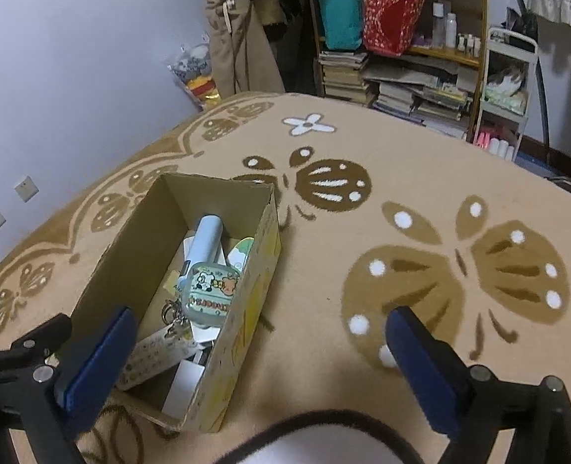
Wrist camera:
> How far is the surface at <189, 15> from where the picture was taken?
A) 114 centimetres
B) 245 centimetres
A
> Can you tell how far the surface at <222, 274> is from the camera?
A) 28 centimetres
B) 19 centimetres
A
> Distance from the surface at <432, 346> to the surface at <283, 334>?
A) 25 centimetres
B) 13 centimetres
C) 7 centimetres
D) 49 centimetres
A
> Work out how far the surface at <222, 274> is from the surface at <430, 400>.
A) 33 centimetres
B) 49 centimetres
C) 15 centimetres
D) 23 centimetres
D
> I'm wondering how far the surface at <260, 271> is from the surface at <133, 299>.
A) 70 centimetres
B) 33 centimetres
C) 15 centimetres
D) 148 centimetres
C
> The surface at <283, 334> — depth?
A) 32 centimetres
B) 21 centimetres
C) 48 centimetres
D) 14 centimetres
A
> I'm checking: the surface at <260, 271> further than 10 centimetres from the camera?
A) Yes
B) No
A
